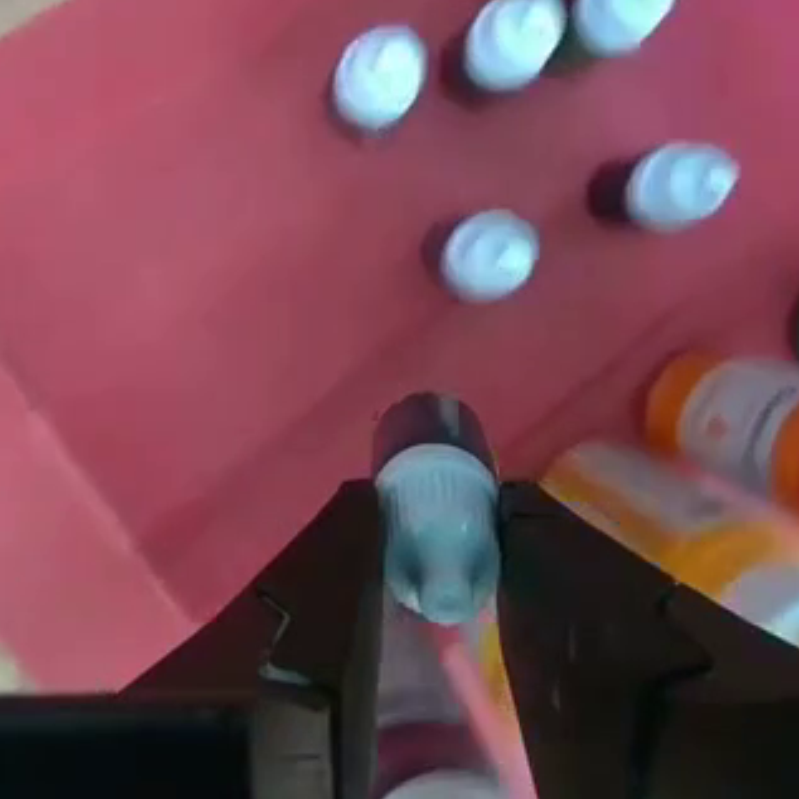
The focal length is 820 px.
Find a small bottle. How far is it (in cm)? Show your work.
Position in the image: (656, 192)
Endpoints: (653, 151), (677, 228)
Size in the image = √((677 − 653)² + (228 − 151)²) = 81 px
Actual size ≈ 1.8 cm
Depth = focal length × actual size / size in the image = 820 × 1.8 / 81 = 18.2 cm
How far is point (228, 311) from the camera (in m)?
0.208
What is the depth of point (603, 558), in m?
0.083
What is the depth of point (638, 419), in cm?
23.1
